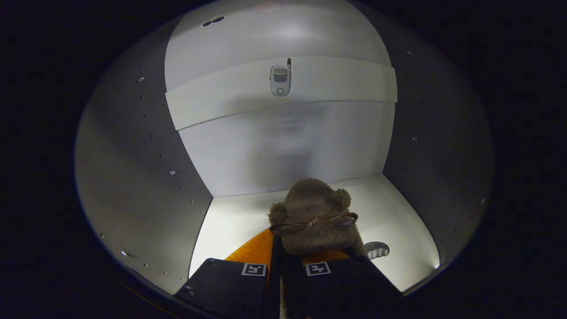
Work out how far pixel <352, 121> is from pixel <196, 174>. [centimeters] Just about 27.2 cm.
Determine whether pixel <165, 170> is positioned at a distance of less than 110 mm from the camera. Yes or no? no
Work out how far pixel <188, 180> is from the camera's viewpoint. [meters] I'd estimate 0.196 m.
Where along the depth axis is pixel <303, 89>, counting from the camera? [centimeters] It's roughly 15.8 cm from the lens.
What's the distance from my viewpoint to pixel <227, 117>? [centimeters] 17.2 cm from the camera.
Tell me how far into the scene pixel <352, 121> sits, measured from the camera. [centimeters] Maybe 18.6 cm.
